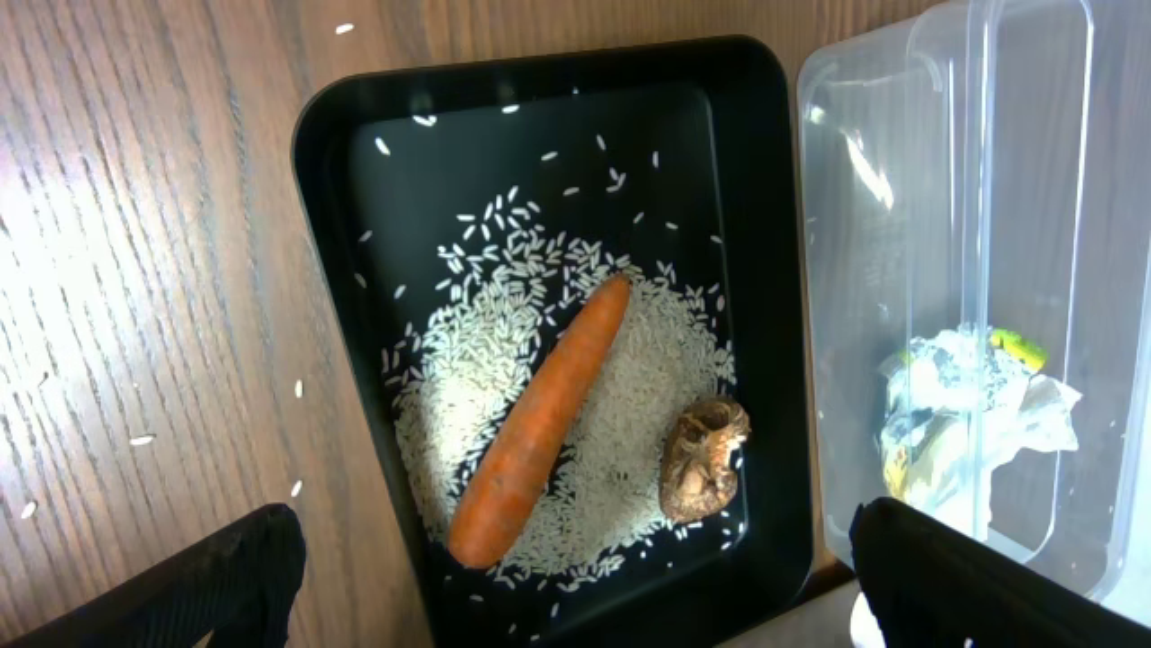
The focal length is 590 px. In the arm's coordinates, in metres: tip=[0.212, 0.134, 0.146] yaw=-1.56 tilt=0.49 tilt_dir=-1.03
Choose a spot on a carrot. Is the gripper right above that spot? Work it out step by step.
Carrot: at (506, 486)
Where the gripper would land: (413, 333)
Error right in the picture ≈ 0.029 m
Error up in the picture ≈ -0.060 m
Picture right, in the arm's axes = (cos(yaw), sin(yaw)) = (cos(-1.56), sin(-1.56)) = (0.011, -1.000)
Picture up, in the arm's axes = (-sin(yaw), cos(yaw)) = (1.000, 0.011)
Move = error right · picture right + error up · picture up = 0.029 · (0.011, -1.000) + (-0.060) · (1.000, 0.011) = (-0.060, -0.030) m
Target = tip + move = (0.212, 0.134) + (-0.060, -0.030) = (0.152, 0.104) m
Length of the move = √((-0.060)² + (-0.030)²) = 0.067 m
Lined up (within 0.02 m)? 0.067 ≥ 0.02, so no
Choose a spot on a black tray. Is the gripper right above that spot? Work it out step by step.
Black tray: at (686, 99)
Where the gripper would land: (413, 333)
Error right in the picture ≈ 0.121 m
Error up in the picture ≈ 0.097 m
Picture right, in the arm's axes = (cos(yaw), sin(yaw)) = (cos(-1.56), sin(-1.56)) = (0.011, -1.000)
Picture up, in the arm's axes = (-sin(yaw), cos(yaw)) = (1.000, 0.011)
Move = error right · picture right + error up · picture up = 0.121 · (0.011, -1.000) + 0.097 · (1.000, 0.011) = (0.098, -0.120) m
Target = tip + move = (0.212, 0.134) + (0.098, -0.120) = (0.310, 0.014) m
Length of the move = √(0.098² + (-0.120)²) = 0.155 m
Lined up (within 0.02 m)? 0.155 ≥ 0.02, so no
